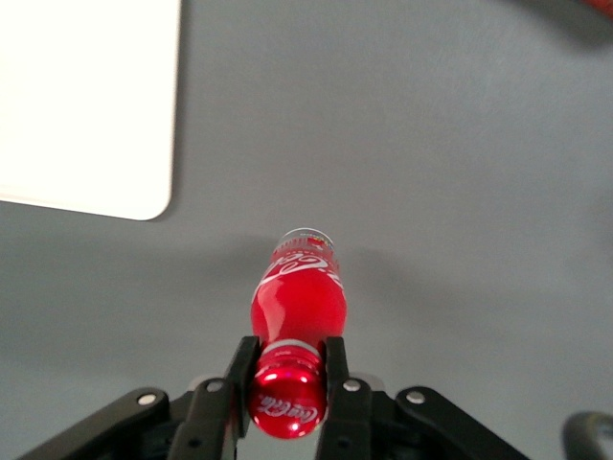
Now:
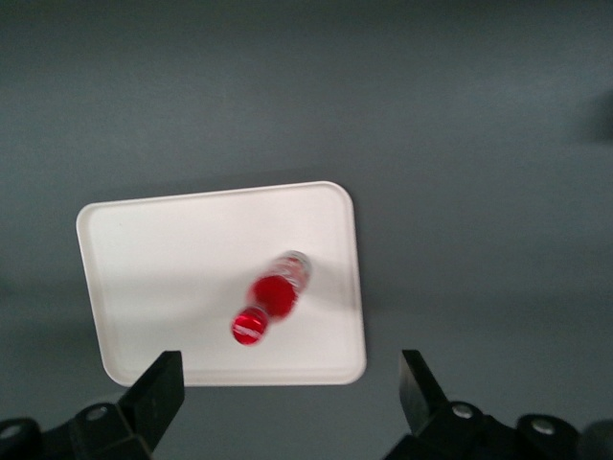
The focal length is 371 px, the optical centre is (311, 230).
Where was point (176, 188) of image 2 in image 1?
out of view
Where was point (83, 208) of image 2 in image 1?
out of view
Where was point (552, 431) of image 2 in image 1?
on the gripper
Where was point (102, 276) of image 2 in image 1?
out of view
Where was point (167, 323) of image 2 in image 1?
out of view
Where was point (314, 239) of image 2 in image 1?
[130, 31]
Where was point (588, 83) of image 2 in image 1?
out of view
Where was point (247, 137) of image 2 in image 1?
out of view
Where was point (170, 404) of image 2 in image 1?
on the gripper
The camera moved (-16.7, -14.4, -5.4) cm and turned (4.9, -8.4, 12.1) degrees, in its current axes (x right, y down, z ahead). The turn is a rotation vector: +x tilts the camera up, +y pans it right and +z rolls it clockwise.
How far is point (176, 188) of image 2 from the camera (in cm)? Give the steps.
Same point in image 1: out of view, so can't triangulate
Depth ≈ 48.3 cm
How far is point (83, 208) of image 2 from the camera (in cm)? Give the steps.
Same point in image 1: out of view, so can't triangulate
Depth ≈ 50.2 cm
